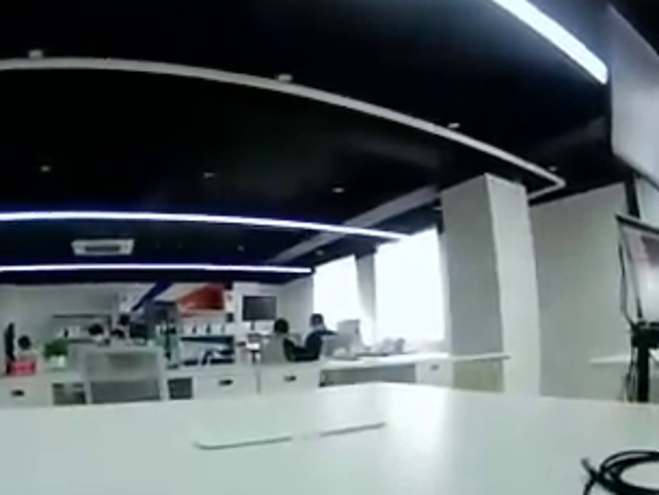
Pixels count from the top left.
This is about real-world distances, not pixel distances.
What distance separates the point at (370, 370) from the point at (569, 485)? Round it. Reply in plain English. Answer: My estimate is 3.1 meters.
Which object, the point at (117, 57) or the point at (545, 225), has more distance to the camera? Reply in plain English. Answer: The point at (545, 225), it's more distant.
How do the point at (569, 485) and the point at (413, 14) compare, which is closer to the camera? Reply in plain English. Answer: That's the point at (569, 485).
